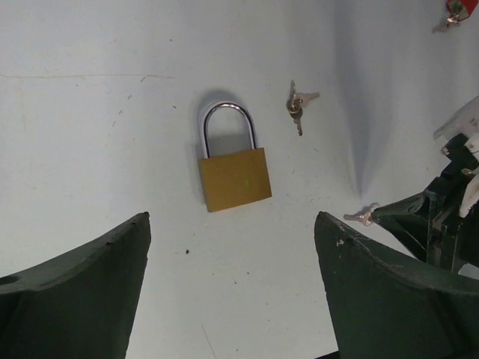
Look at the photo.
How is the brass padlock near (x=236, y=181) positioned relative to the gripper's fingertips? Answer with x, y, z in inches, where the camera axes are x right, y up, z backward.
0.1, 0.7, -6.0
Estimate the offset from the camera to the silver shackle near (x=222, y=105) in inches, expressed along x right, y up, z backward.
-0.5, 2.8, -12.0
